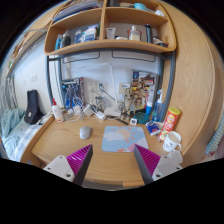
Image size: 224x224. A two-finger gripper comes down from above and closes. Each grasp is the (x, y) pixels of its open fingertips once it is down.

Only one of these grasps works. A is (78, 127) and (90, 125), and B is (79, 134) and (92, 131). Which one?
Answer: B

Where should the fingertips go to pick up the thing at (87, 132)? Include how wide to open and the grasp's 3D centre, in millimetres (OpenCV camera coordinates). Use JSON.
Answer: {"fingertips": [[79, 133], [92, 132]], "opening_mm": 85, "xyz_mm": [-167, 136, 524]}

